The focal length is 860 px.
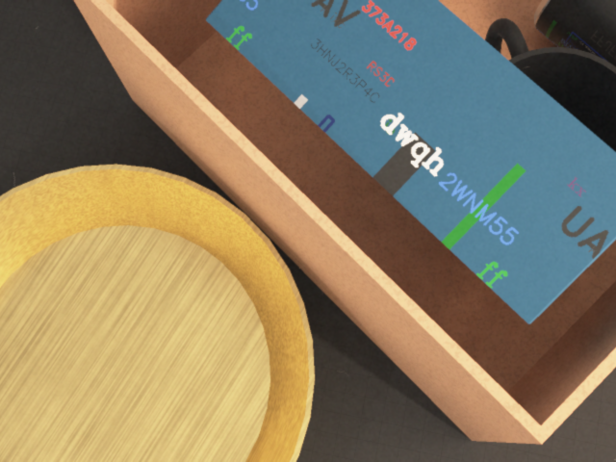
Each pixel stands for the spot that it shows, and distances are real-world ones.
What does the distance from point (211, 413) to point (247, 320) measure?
0.194ft

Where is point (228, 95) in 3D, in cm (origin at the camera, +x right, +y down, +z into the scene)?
(-5.1, -8.7, 55.5)

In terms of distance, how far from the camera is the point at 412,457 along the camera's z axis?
504mm

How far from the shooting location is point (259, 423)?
0.506 metres

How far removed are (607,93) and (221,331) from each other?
0.845ft

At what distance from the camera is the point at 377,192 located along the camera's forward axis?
1.765 ft

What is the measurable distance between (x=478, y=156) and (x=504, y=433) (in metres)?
0.127

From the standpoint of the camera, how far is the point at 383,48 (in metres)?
0.378

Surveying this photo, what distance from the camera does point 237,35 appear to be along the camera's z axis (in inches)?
15.52

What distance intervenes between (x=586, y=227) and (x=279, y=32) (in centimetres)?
15.8

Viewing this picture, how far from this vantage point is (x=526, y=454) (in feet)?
1.650

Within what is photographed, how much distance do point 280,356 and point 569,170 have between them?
21.4cm

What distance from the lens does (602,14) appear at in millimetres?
492

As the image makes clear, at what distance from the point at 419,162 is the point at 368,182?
0.552ft

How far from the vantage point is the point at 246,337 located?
518mm

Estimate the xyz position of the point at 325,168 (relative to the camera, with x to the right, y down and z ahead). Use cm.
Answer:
(1.1, -3.9, 54.2)

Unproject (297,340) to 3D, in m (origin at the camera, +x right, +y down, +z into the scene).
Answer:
(-0.006, 0.061, 0.485)

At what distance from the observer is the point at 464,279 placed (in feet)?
1.720
